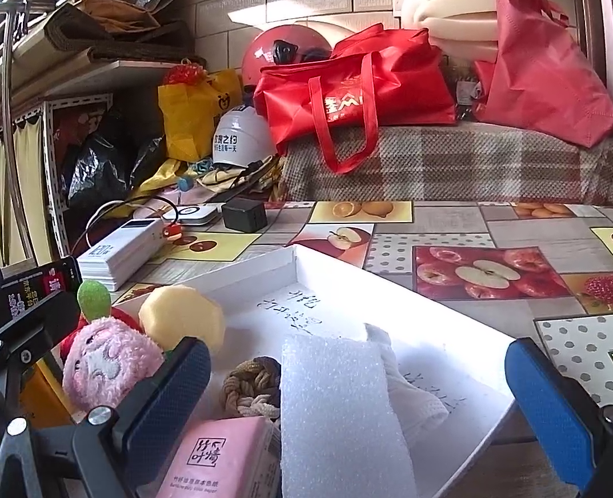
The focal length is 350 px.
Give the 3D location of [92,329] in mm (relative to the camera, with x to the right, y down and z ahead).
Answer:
(-128, 47, 177)

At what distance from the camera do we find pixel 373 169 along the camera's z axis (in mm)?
681

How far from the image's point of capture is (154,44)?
0.851m

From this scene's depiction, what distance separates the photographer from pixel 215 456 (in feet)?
0.453

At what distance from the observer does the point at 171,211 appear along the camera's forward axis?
60.4cm

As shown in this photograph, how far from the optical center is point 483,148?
0.587 m

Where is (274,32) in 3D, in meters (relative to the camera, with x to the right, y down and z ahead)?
(-0.098, -0.541, 0.766)

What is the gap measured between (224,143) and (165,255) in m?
0.468

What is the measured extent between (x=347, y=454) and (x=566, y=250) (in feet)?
1.277

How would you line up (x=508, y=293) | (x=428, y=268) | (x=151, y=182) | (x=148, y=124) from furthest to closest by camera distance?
(x=148, y=124), (x=151, y=182), (x=428, y=268), (x=508, y=293)

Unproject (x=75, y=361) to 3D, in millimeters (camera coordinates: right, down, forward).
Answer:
(-132, 63, 160)

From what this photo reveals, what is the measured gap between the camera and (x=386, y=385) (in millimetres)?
155

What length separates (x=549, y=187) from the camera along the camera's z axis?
53.8 centimetres

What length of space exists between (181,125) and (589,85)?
37.23 inches

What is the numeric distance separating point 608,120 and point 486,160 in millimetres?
263

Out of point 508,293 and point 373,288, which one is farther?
point 508,293

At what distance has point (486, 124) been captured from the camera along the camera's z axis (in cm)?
62.9

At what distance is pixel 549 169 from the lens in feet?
1.731

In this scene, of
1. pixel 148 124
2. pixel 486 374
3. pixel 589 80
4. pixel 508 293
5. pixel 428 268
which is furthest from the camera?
pixel 148 124

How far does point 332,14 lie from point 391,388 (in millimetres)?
1041

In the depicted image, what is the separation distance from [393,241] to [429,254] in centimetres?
5.8

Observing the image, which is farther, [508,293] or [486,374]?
[508,293]

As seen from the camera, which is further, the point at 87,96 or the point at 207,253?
the point at 87,96
